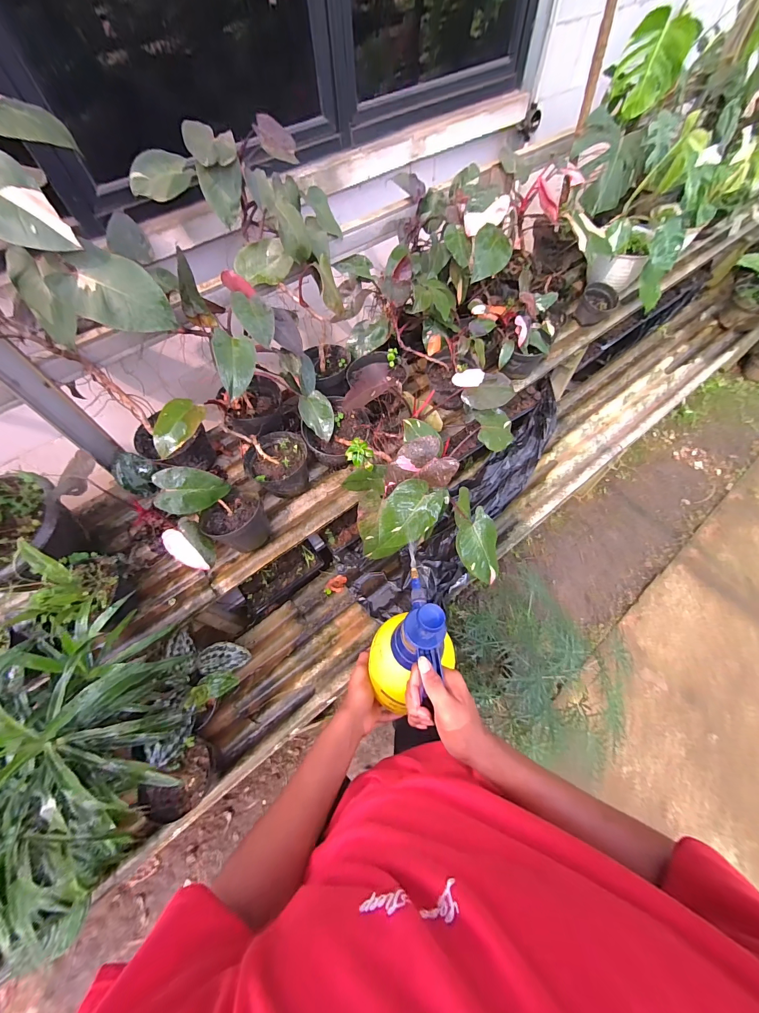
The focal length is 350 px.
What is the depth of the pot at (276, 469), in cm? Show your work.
Edge pixels: (280, 431), (280, 497)
True span ≈ 19.1 cm
Apparent span = 497 − 431 = 66 px
Depth = focal length × true span / apparent span = 350 × 19.1 / 66 = 101.3 cm
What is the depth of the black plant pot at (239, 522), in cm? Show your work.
Edge pixels: (199, 524), (270, 524)
True span ≈ 19.0 cm
Apparent span = 270 − 199 = 71 px
Depth = focal length × true span / apparent span = 350 × 19.0 / 71 = 93.7 cm
